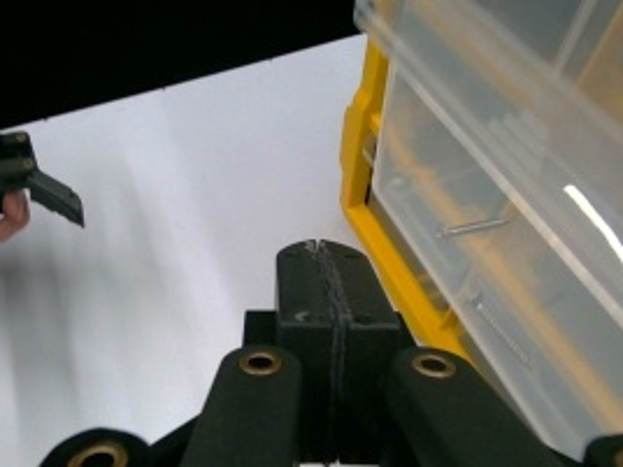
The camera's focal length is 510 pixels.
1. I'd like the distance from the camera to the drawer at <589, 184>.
Estimated at 19.7 centimeters.
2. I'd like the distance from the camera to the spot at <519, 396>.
Estimated at 27.1 centimeters.
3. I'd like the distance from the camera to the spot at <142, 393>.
Estimated at 34.3 centimeters.
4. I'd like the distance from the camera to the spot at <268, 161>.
Estimated at 48.0 centimeters.
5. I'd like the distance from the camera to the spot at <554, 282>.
Estimated at 24.5 centimeters.
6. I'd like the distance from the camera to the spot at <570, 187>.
Estimated at 20.5 centimeters.
